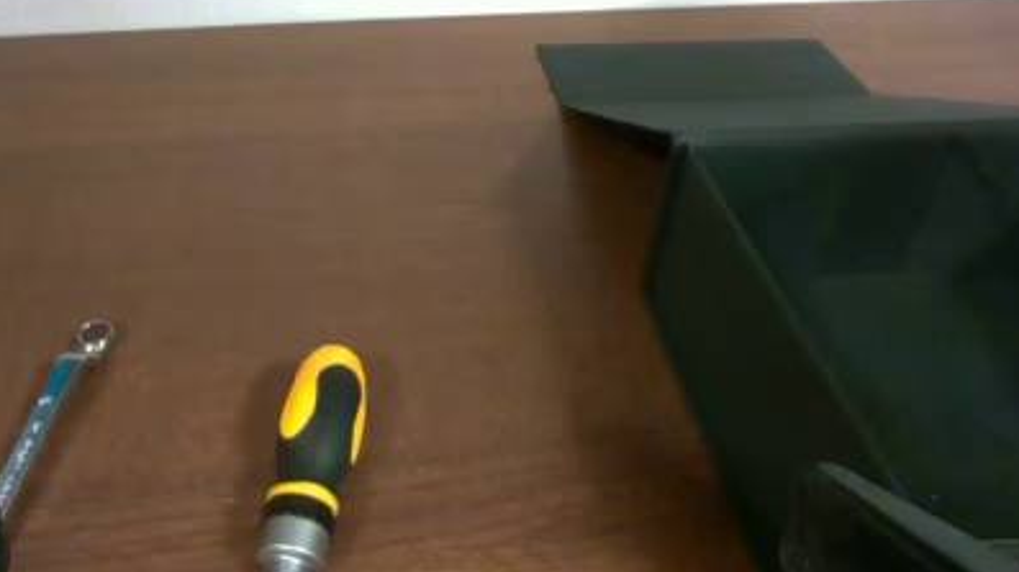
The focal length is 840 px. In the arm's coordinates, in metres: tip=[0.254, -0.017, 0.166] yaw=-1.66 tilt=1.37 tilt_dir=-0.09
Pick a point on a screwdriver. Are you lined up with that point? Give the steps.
Screwdriver: pixel (322, 424)
Going straight down, the gripper lands: below the image
Error right in the image: about -0.026 m
Error up in the image: about 0.130 m
Image right, in the arm's axes = (cos(yaw), sin(yaw)) = (cos(-1.66), sin(-1.66)) = (-0.089, -0.996)
Image up, in the arm's axes = (-sin(yaw), cos(yaw)) = (0.996, -0.089)
Move = error right * image right + error up * image up = -0.026 * (-0.089, -0.996) + 0.130 * (0.996, -0.089) = (0.132, 0.014) m
Goal = tip + move = (0.254, -0.017) + (0.132, 0.014) = (0.386, -0.003) m
Length of the move = sqrt(0.132^2 + 0.014^2) = 0.133 m
Lined up (within 0.02 m)? 0.133 >= 0.02, so no
